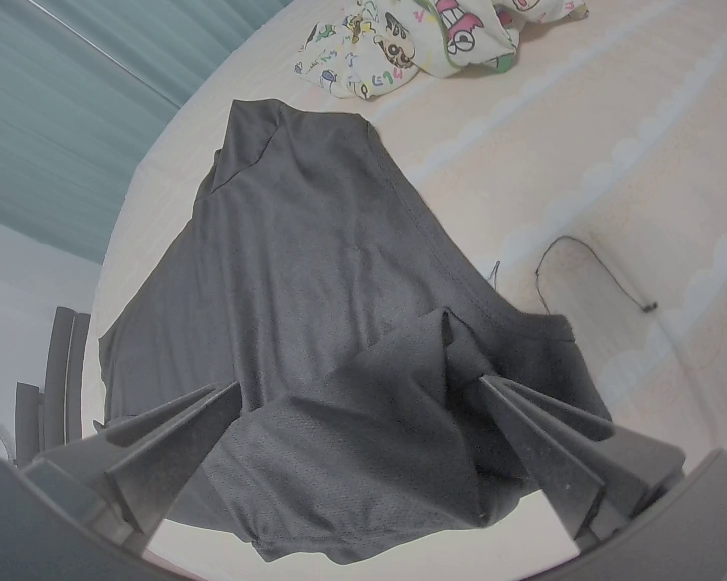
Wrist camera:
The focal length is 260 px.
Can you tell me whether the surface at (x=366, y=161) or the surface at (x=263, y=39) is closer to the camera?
surface at (x=366, y=161)
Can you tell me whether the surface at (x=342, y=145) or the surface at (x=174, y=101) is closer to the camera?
surface at (x=342, y=145)
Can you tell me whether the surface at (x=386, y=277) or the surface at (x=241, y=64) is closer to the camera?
surface at (x=386, y=277)
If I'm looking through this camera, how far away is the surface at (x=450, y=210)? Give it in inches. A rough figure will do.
5
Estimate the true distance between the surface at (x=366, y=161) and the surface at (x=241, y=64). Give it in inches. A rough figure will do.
28
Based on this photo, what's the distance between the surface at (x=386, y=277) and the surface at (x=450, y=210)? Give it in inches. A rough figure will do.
2
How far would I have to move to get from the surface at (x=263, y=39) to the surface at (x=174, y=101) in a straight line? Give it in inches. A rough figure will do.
35
